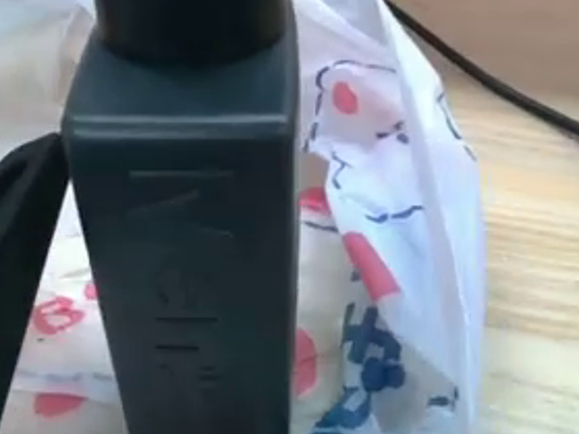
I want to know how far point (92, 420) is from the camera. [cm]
16.6
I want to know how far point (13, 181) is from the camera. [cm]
10.2
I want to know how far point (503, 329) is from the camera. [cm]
18.9
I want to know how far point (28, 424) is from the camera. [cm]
16.5
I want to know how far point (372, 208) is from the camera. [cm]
17.8
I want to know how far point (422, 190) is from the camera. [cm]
17.4
